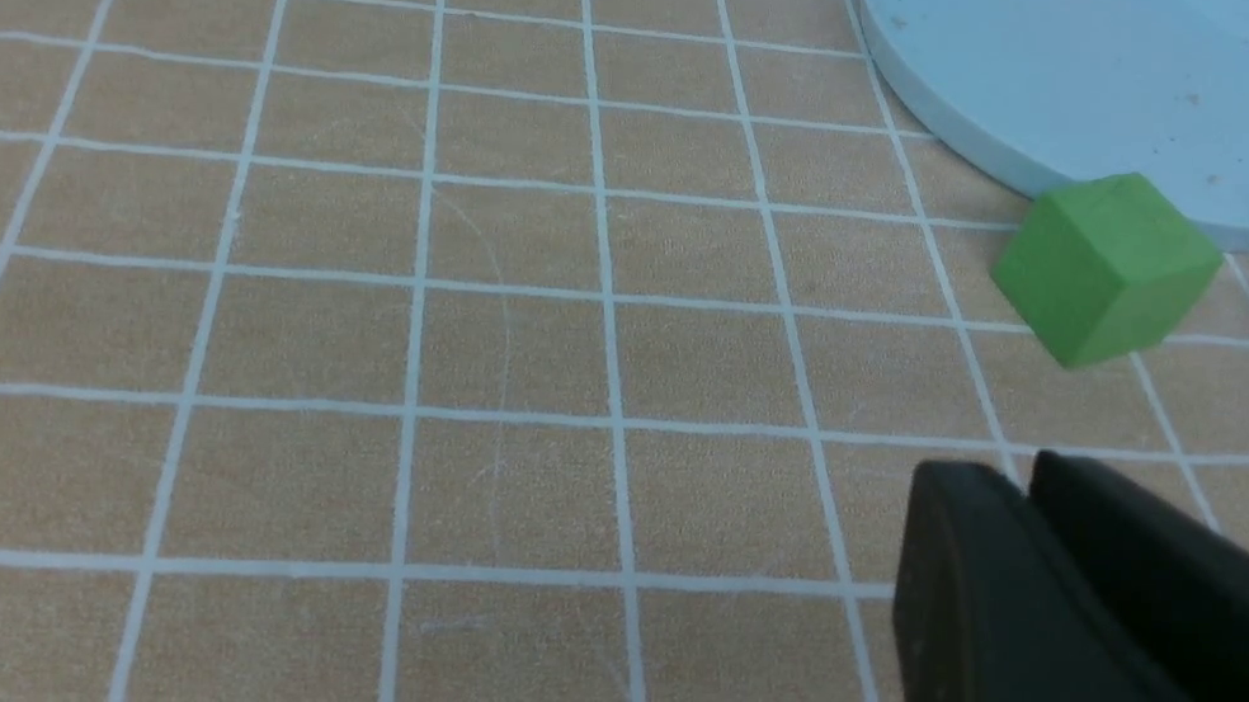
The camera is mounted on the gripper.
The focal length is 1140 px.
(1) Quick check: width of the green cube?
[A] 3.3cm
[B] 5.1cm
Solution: [B] 5.1cm
